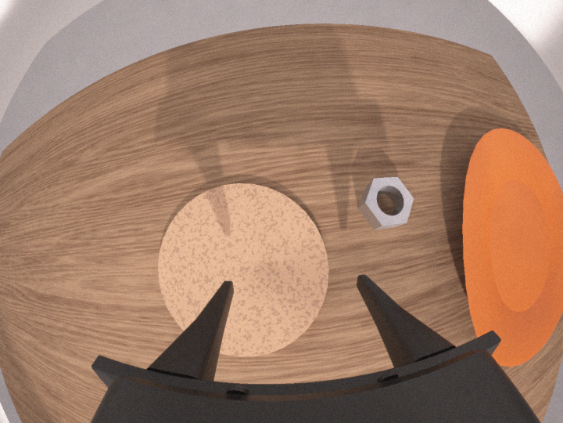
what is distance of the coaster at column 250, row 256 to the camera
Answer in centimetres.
about 11.7 centimetres

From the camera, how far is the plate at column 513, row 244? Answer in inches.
about 4.3 inches

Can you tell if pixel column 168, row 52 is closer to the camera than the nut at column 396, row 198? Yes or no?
no

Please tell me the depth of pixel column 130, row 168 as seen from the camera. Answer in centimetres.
about 13.8 centimetres

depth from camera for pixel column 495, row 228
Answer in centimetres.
about 11.2 centimetres

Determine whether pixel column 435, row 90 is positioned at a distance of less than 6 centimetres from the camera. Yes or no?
no

